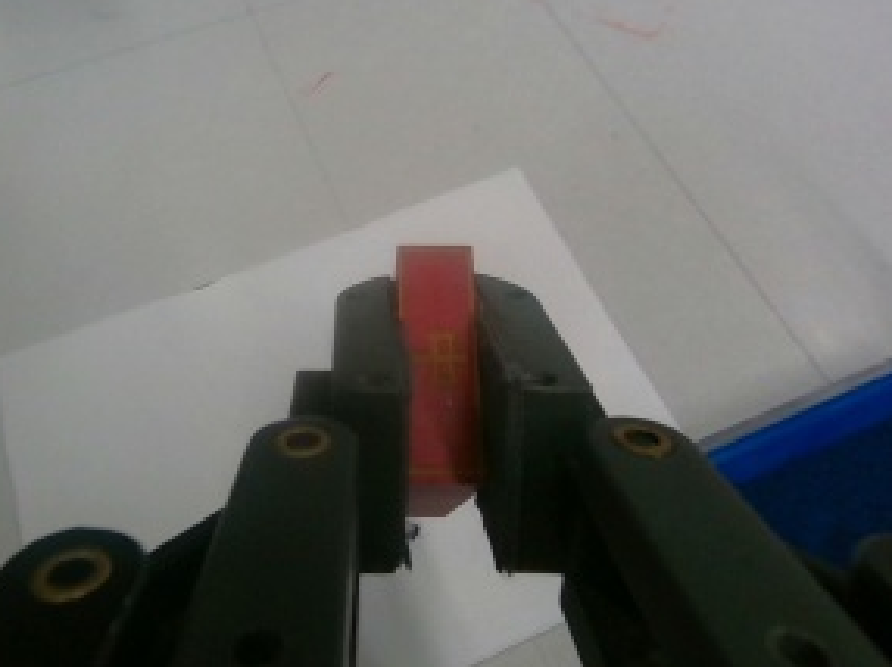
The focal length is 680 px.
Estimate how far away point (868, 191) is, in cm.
18.6
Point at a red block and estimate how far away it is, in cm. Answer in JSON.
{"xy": [438, 288], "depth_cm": 9.7}
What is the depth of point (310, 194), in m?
0.193
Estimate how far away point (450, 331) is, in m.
0.094
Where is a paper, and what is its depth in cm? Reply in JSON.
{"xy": [138, 397], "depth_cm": 16.6}
